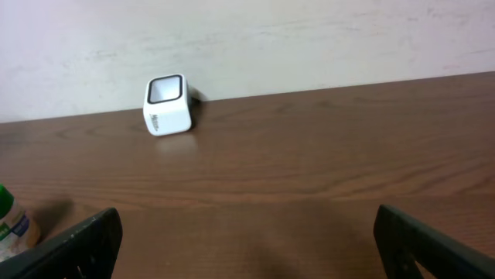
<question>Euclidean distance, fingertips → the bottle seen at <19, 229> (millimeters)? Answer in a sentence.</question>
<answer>Right now, the bottle seen at <19, 229> is 358 millimeters from the gripper tips.</answer>
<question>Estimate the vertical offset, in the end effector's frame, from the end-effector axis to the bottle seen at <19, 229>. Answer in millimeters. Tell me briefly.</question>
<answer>The gripper should go 157 millimeters down.</answer>
